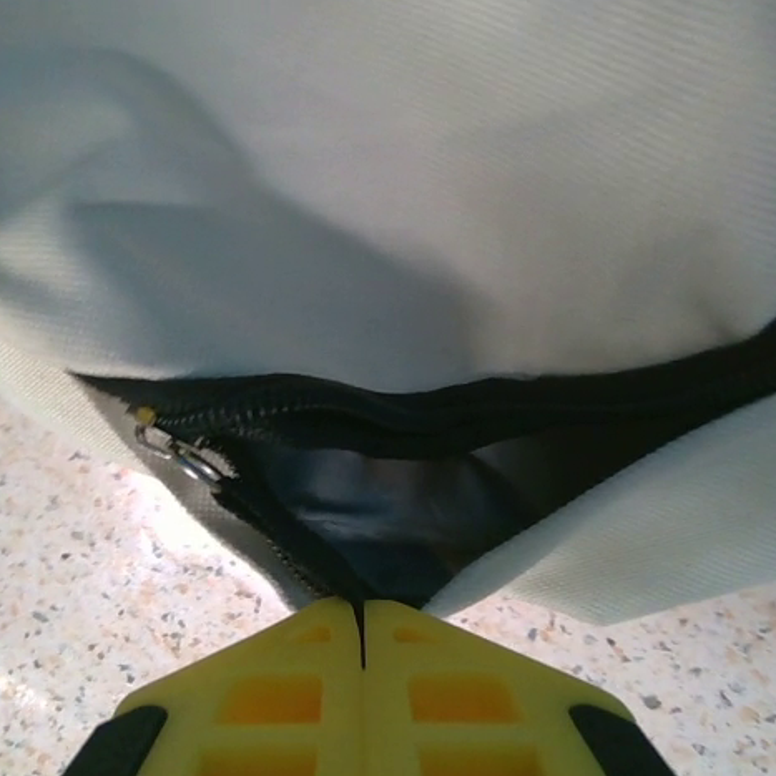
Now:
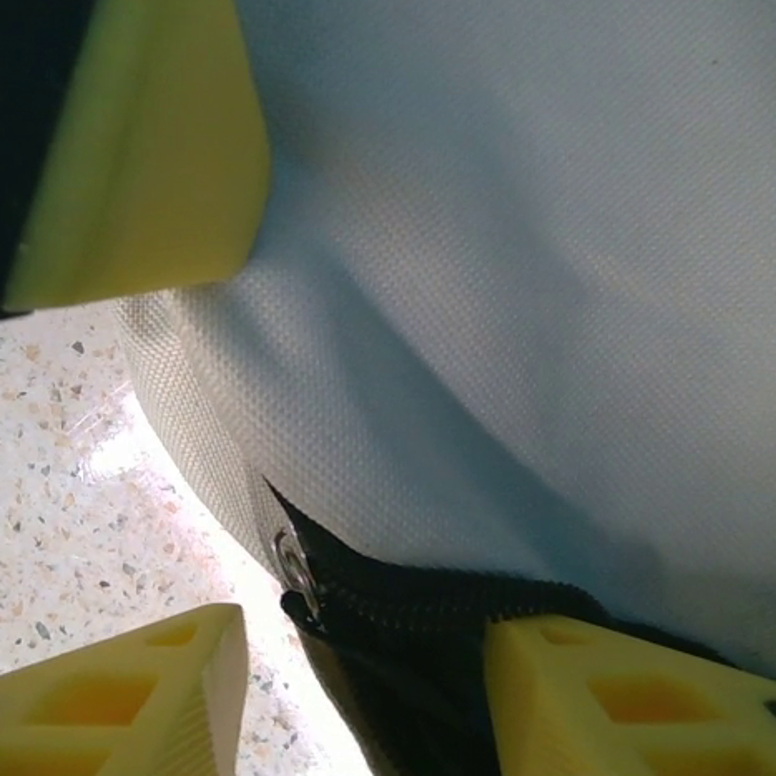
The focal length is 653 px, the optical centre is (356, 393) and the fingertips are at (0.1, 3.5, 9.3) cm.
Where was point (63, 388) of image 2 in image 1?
out of view
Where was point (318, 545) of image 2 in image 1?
[139, 400]
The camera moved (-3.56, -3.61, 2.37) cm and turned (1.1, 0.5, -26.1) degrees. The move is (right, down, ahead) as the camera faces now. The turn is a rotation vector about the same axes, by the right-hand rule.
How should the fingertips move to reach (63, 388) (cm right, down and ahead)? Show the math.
Match in image 1: out of view, so can't triangulate
Estimated depth ≈ 14.3 cm
Right of the camera = (x − centre x) × depth ÷ focal length = (63 − 356) × 14.3 ÷ 653 = -6.4 cm
Down from the camera = (y − centre y) × depth ÷ focal length = (388 − 393) × 14.3 ÷ 653 = -0.1 cm
From the fingertips = (right, down, depth) − fingertips = (-6.4, -0.1, 14.3) − (0.1, 3.5, 9.3) = (-6.5, -3.6, 5.0) cm
Between the fingers? no
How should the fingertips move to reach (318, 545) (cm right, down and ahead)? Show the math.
Match in image 1: (139, 400)
Lens distortion: small
Without the rotation = (139, 400) rotated by (-1.1, -0.5, 26.1) degrees = (149, 314)
Shift in y = 314 − 545 = -231 px
Pixels from centre = 314 − 393 = -79 px
Depth = (focal length × move down − pixels from centre × move ahead) ÷ shift = (653 × (-3.61) − (-79) × 2.37) ÷ (-231) = (-2357.33 − (-187.23)) ÷ (-231) = -2170.1 ÷ (-231) = 9.4 cm
Right of the camera = (x − centre x) × depth ÷ focal length = (318 − 356) × 9.4 ÷ 653 = -0.5 cm
Down from the camera = (y − centre y) × depth ÷ focal length = (545 − 393) × 9.4 ÷ 653 = 2.2 cm
From the fingertips = (right, down, depth) − fingertips = (-0.5, 2.2, 9.4) − (0.1, 3.5, 9.3) = (-0.6, -1.3, 0.1) cm
Between the fingers? maybe
